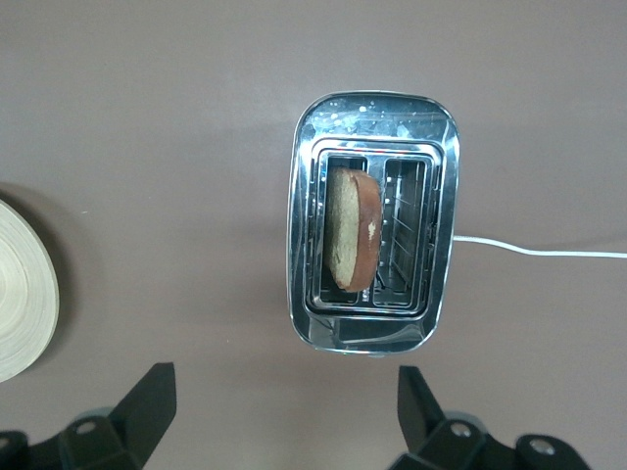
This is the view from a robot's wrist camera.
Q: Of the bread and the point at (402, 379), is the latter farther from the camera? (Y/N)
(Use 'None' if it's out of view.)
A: N
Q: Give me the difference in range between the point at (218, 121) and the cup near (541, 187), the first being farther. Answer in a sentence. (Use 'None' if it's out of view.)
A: None
